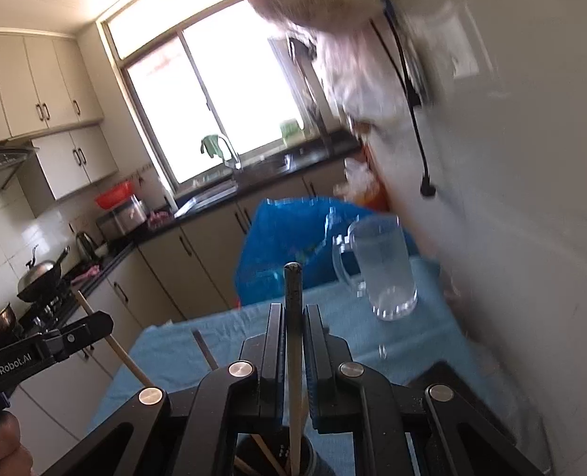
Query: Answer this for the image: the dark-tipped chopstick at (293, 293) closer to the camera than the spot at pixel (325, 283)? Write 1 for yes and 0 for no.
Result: 1
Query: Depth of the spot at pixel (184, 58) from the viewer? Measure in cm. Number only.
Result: 172.4
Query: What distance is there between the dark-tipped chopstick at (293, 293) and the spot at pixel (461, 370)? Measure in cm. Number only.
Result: 31.1
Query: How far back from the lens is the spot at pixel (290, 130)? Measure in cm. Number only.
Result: 191.1
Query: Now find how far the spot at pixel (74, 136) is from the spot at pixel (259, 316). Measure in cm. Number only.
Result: 195.8
